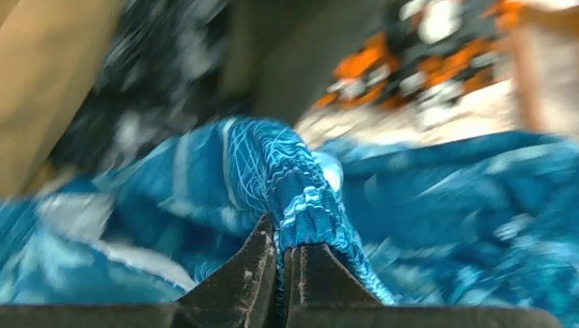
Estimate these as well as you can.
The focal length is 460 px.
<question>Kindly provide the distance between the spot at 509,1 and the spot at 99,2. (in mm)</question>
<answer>397 mm</answer>
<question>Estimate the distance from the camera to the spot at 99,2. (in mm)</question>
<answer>188 mm</answer>
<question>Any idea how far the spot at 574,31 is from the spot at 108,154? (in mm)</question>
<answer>698 mm</answer>
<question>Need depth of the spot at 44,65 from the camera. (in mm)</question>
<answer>206 mm</answer>
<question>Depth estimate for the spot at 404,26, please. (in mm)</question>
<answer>433 mm</answer>
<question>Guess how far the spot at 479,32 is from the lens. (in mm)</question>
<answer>419 mm</answer>
